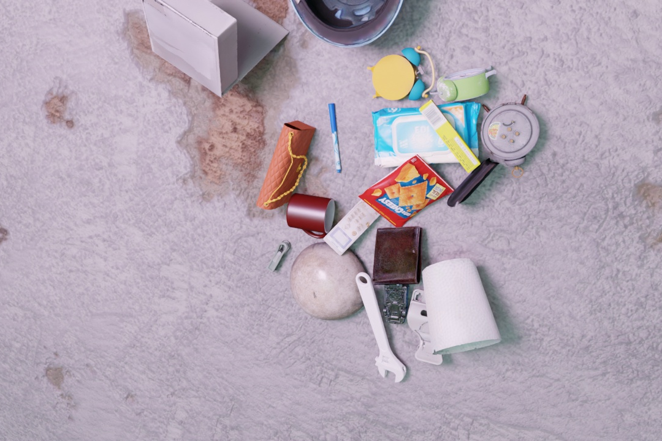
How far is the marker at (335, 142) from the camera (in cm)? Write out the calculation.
Opposite edges: (331, 103), (339, 173)
Real size parallel to the image plane ≈ 14.4 cm
Apparent size = √((339 - 331)² + (173 - 103)²) = 70 px
Focal length ≈ 560 px
Distance = focal length × real size / apparent size = 560 × 14.4 / 70 = 115.2 cm
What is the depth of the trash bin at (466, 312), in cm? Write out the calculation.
Opposite edges: (447, 260), (468, 350)
Real size parallel to the image plane ≈ 18.0 cm
Apparent size = √((468 - 447)² + (350 - 260)²) = 92 px
Distance = focal length × real size / apparent size = 560 × 18.0 / 92 = 109.6 cm
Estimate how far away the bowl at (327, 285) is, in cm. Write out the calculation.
Opposite edges: (323, 242), (323, 319)
Real size parallel to the image plane ≈ 16.4 cm
Apparent size = 319 - 242 = 77 px
Distance = focal length × real size / apparent size = 560 × 16.4 / 77 = 119.3 cm
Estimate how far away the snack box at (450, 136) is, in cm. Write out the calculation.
Opposite edges: (424, 103), (475, 168)
Real size parallel to the image plane ≈ 15.0 cm
Apparent size = √((475 - 424)² + (168 - 103)²) = 83 px
Distance = focal length × real size / apparent size = 560 × 15.0 / 83 = 101.2 cm
